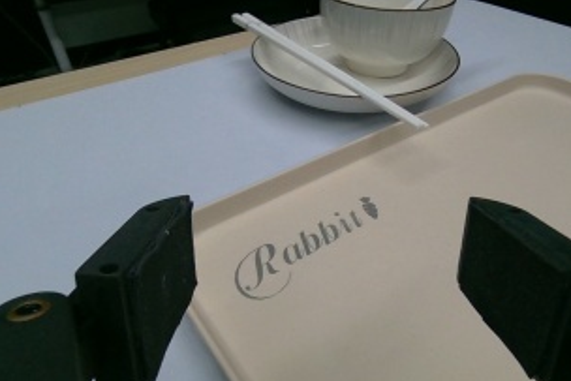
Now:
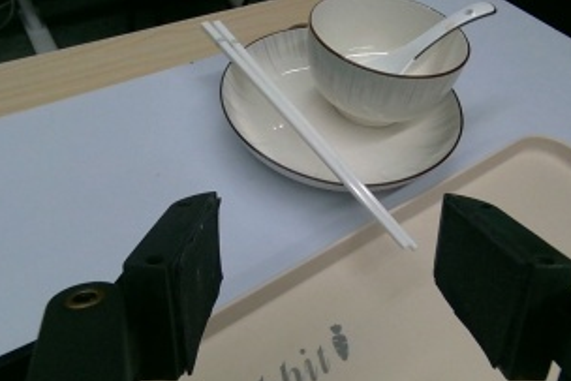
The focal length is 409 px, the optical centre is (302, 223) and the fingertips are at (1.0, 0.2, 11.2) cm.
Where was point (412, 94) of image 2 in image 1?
[410, 27]
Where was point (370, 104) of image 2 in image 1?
[378, 44]
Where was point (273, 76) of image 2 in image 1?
[295, 42]
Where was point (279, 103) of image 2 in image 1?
[301, 50]
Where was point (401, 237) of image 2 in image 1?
[413, 120]
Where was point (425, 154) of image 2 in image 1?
[432, 78]
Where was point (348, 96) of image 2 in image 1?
[358, 40]
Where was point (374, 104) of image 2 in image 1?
[381, 43]
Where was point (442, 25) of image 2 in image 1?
out of view
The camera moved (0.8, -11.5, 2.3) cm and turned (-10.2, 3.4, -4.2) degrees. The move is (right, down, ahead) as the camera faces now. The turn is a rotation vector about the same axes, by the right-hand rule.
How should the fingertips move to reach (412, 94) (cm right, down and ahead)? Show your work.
In image 1: (410, 27)
Lens distortion: small
Corrected for the turn = (410, 27) rotated by (10.2, -3.4, 4.2) degrees = (413, -59)
Disparity in y = -59 - 94 = -153 px
Pixels from centre = -59 - 223 = -282 px
Depth = (focal length × move down - pixels from centre × move ahead) / disparity = (409 × (-11.5) - (-282) × 2.3) / (-153) = (-4703.5 - (-648.6)) / (-153) = -4054.9 / (-153) = 26.5 cm
Right of the camera = (x - centre x) × depth / focal length = (412 - 302) × 26.5 / 409 = 7.1 cm
Down from the camera = (y - centre y) × depth / focal length = (94 - 223) × 26.5 / 409 = -8.4 cm
Offset = (right, down, depth) - fingertips = (7.1, -8.4, 26.5) - (1.0, 0.2, 11.2) = (6.1, -8.6, 15.3) cm
Would closing now pinch that exact spot? no
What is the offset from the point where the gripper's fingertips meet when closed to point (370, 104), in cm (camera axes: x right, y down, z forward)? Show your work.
In image 1: (378, 44)
Lens distortion: small
Corrected for the turn = (378, 44) rotated by (10.2, -3.4, 4.2) degrees = (376, -42)
Disparity in y = -42 - 104 = -146 px
Pixels from centre = -42 - 223 = -265 px
Depth = (focal length × move down - pixels from centre × move ahead) / disparity = (409 × (-11.5) - (-265) × 2.3) / (-146) = (-4703.5 - (-609.5)) / (-146) = -4094 / (-146) = 28.0 cm
Right of the camera = (x - centre x) × depth / focal length = (370 - 302) × 28.0 / 409 = 4.7 cm
Down from the camera = (y - centre y) × depth / focal length = (104 - 223) × 28.0 / 409 = -8.1 cm
Offset = (right, down, depth) - fingertips = (4.7, -8.1, 28.0) - (1.0, 0.2, 11.2) = (3.7, -8.3, 16.8) cm
Would closing now pinch that exact spot? no
